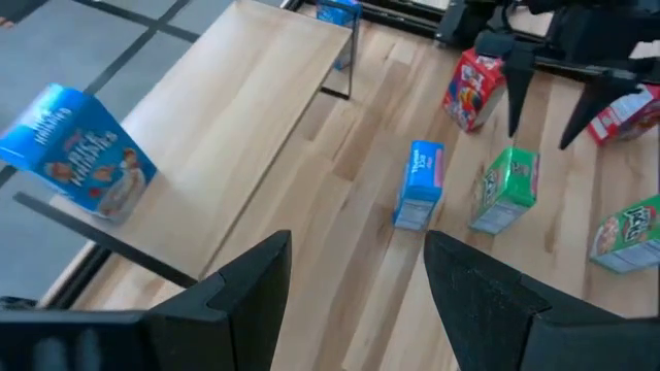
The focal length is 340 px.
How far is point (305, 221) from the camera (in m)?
0.509
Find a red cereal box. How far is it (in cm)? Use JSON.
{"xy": [631, 114], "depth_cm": 50.3}
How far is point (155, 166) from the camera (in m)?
0.373
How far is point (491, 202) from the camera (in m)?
0.430
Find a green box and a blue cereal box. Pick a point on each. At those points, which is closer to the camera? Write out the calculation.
Green box: pixel (626, 240), depth ≈ 42.4 cm
Blue cereal box: pixel (65, 142), depth ≈ 26.3 cm
Compare the depths: 26.3 < 42.4
Answer: blue cereal box
